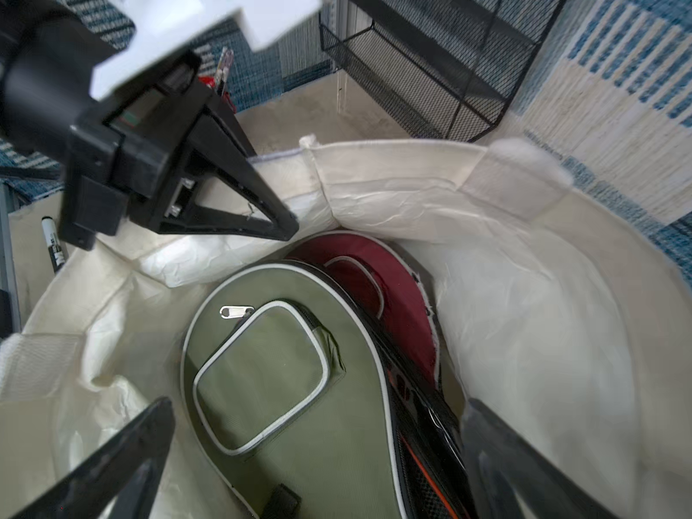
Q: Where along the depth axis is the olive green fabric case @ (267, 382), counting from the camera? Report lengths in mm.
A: ~261 millimeters
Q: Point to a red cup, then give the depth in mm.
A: Red cup not found
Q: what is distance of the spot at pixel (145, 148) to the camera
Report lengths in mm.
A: ~106 millimeters
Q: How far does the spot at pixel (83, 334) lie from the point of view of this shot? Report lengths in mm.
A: ~175 millimeters
